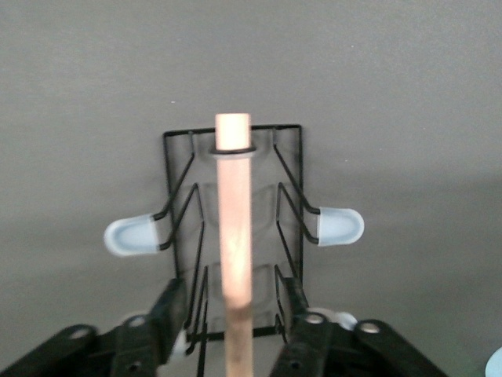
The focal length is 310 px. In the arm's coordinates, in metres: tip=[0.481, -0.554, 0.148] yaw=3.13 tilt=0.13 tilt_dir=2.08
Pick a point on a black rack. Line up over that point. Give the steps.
Black rack: at (298, 159)
Spot straight below the gripper: (234, 304)
Offset right in the image ≈ 0.067 m
Offset up in the image ≈ 0.065 m
Image right, in the arm's axes = (cos(yaw), sin(yaw)) = (cos(3.13), sin(3.13)) = (-1.000, 0.012)
Image up, in the arm's axes = (-sin(yaw), cos(yaw)) = (-0.012, -1.000)
Move = offset right · image right + offset up · image up = 0.067 · (-1.000, 0.012) + 0.065 · (-0.012, -1.000) = (-0.068, -0.064) m
Target = tip + move = (0.481, -0.554) + (-0.068, -0.064) = (0.413, -0.618) m
Distance to move = √((-0.068)² + (-0.064)²) = 0.093 m
Lined up to begin with (within 0.02 m)? 0.093 ≥ 0.02, so no
